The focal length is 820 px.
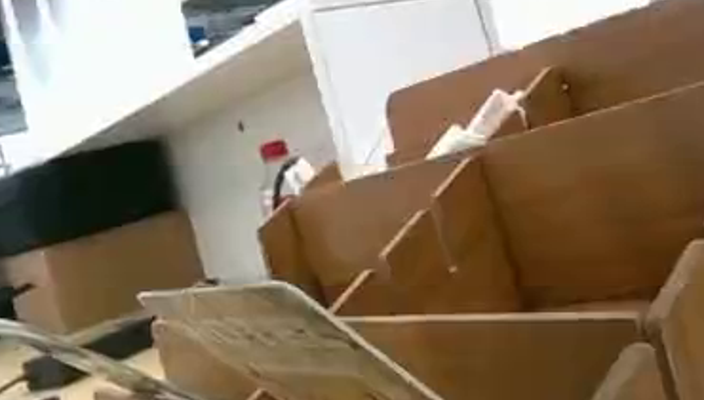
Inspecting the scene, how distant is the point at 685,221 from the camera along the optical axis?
201 millimetres

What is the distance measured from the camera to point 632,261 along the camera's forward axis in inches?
8.44

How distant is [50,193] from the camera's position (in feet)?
3.69

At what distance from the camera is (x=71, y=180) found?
1135 mm

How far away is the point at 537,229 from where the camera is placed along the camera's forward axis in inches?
9.20

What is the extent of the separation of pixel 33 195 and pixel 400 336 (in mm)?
1051

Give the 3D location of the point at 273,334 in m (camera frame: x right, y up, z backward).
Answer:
(-0.012, -0.020, -0.128)

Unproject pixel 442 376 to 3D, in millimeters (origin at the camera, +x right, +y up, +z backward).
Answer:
(18, -34, -163)

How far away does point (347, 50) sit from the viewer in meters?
0.63

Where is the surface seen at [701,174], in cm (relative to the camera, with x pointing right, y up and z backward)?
(8.5, 0.6, -19.4)

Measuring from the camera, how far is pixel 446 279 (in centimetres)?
22.8

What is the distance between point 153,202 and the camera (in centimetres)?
118.9

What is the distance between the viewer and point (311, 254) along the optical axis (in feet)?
1.07
